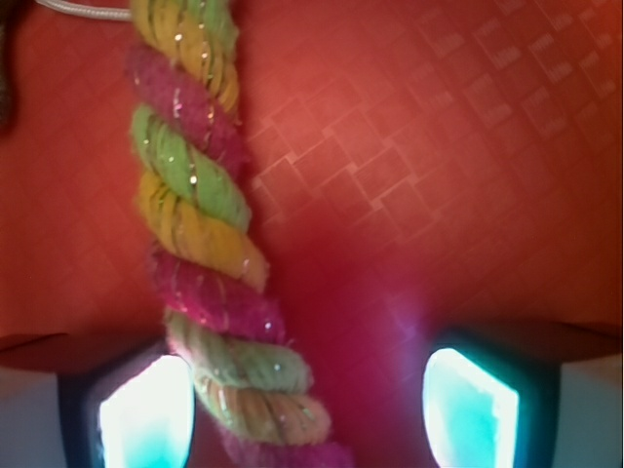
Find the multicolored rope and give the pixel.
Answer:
(200, 245)

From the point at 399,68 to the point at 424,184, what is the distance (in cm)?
3.1

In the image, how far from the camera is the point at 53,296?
0.092 m

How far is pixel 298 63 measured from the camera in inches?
3.24

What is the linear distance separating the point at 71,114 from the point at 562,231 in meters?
0.142

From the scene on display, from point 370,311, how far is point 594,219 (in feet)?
0.224

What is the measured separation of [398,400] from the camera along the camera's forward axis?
3.50 inches

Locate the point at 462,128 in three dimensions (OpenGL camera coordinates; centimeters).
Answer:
(4.3, 2.9, -8.2)

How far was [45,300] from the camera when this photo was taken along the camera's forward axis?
9.2 cm

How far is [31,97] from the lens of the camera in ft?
0.287

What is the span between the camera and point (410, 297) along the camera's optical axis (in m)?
0.086

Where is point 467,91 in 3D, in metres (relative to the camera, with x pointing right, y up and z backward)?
(0.045, 0.039, -0.081)

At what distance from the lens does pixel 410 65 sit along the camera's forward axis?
81mm

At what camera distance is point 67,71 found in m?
0.086

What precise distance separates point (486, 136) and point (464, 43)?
2.5cm

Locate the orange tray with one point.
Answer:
(439, 166)
